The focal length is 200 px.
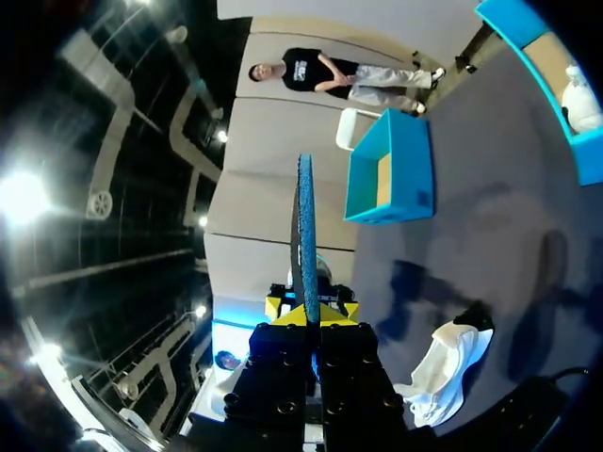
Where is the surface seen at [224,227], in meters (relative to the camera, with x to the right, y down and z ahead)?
(-0.807, -0.039, 1.657)

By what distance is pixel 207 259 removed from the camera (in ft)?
5.68

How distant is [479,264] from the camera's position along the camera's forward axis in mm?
290

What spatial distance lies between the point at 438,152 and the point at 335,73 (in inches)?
57.12

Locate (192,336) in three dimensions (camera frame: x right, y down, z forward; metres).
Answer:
(-3.951, 3.407, 4.879)

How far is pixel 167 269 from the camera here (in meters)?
4.08

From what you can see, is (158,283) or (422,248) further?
(158,283)

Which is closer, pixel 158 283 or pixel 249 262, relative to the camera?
pixel 249 262

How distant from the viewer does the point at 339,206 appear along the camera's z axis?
1916 millimetres

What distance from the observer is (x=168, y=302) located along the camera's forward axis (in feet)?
13.21

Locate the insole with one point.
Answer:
[303, 221]

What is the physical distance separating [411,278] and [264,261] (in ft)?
4.79

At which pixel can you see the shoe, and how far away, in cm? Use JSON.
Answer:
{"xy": [448, 363], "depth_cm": 27.0}

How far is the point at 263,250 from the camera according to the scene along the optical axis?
1724 millimetres

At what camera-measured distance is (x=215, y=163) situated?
517.8cm

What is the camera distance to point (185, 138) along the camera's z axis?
3.73 metres

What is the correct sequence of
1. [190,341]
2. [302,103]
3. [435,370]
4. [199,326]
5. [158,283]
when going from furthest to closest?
[199,326]
[190,341]
[158,283]
[302,103]
[435,370]

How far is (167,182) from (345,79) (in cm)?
442.3

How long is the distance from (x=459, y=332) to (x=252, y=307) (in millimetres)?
2096
